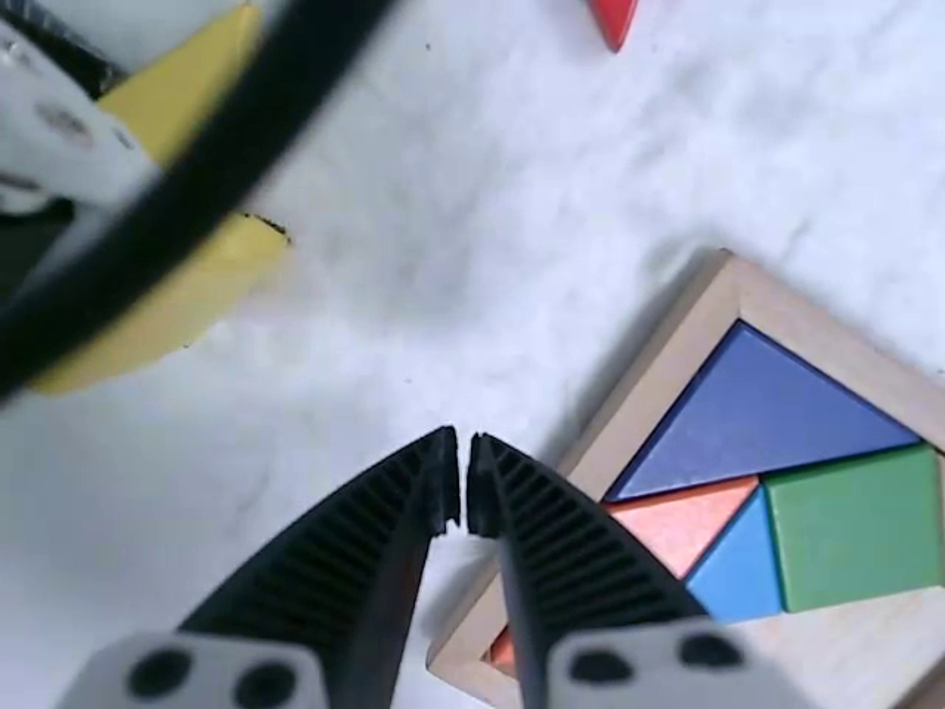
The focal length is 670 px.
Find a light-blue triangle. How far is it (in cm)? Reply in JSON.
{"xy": [739, 567], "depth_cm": 14.9}
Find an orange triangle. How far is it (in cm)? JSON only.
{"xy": [685, 525], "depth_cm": 14.7}
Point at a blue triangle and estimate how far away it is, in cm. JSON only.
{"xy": [753, 412], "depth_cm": 13.9}
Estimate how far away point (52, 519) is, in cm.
16.7
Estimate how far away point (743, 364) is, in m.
0.137
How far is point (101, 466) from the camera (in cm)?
16.3
